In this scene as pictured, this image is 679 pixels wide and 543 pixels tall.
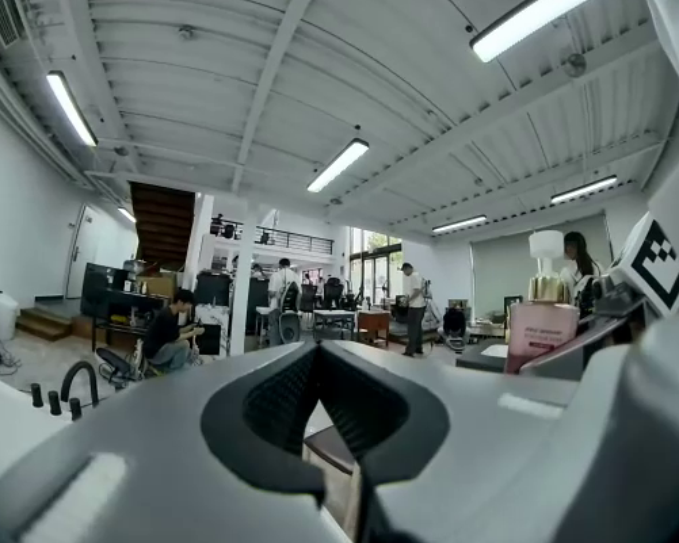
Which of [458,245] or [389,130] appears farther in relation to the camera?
[458,245]

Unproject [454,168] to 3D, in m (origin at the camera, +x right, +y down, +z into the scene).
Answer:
(1.690, -1.429, 2.527)

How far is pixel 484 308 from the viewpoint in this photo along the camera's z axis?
16.898 feet

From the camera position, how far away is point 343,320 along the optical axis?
13.727 ft

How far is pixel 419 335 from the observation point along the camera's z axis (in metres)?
3.657

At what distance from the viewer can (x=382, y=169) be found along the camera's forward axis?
2.664 meters

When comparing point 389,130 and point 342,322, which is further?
point 342,322

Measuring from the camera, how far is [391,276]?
5.494 m

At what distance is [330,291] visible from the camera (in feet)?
14.419

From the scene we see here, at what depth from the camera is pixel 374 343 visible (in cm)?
438.5

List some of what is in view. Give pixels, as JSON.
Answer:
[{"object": "bottle", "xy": [544, 324]}]

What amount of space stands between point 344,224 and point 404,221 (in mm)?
1527

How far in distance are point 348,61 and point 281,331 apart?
304.4 centimetres

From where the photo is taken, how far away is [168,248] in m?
3.616

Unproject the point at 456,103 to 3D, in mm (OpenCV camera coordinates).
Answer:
(1162, -1555, 1437)

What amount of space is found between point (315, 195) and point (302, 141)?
147.6cm

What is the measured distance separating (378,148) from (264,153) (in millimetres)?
1465

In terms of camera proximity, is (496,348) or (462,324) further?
(462,324)
